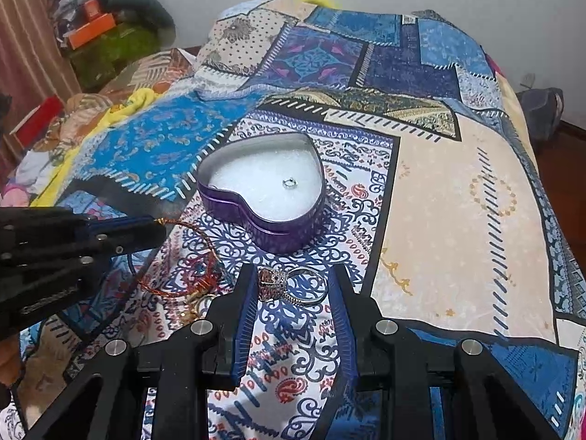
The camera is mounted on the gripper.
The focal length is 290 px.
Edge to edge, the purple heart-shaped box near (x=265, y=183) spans 91 millimetres.
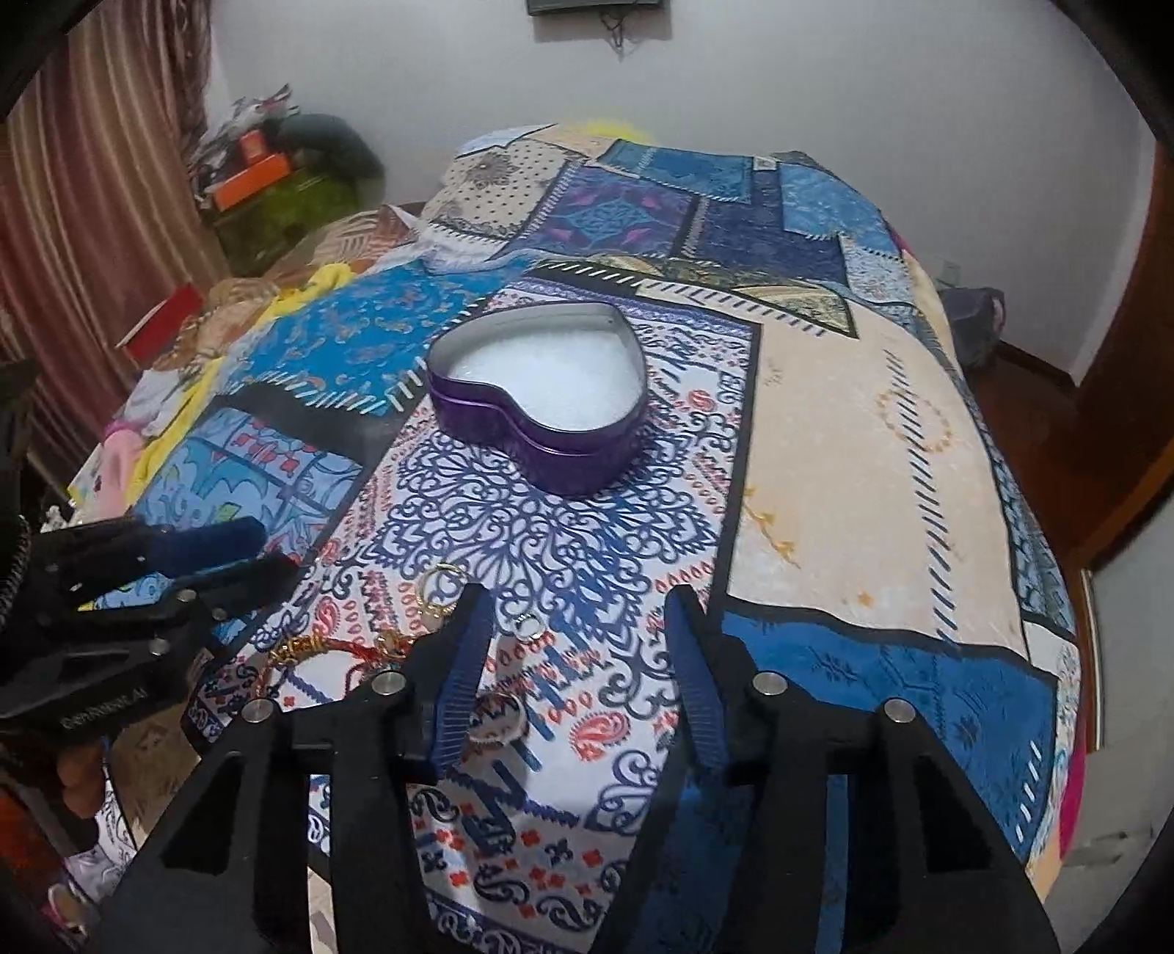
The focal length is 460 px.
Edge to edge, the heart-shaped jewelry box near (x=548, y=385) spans 90 millimetres.
